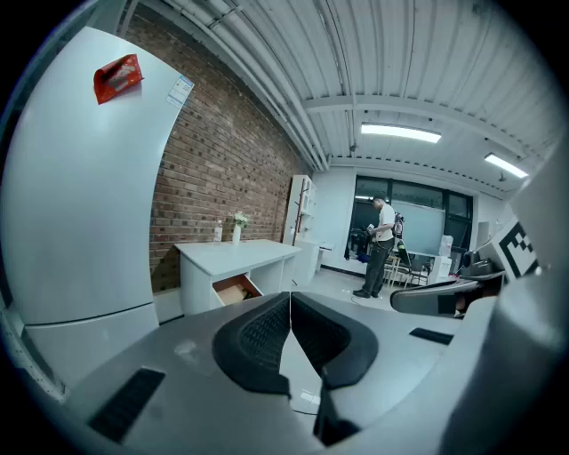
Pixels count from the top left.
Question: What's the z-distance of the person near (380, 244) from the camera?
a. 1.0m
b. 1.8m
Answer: b. 1.8m

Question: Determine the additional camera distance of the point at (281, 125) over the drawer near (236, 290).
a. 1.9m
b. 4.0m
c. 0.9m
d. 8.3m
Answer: c. 0.9m

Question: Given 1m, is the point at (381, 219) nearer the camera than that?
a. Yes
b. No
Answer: b. No

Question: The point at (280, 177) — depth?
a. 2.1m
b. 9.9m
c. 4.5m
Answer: a. 2.1m

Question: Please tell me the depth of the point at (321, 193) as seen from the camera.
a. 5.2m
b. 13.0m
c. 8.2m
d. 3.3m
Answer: d. 3.3m

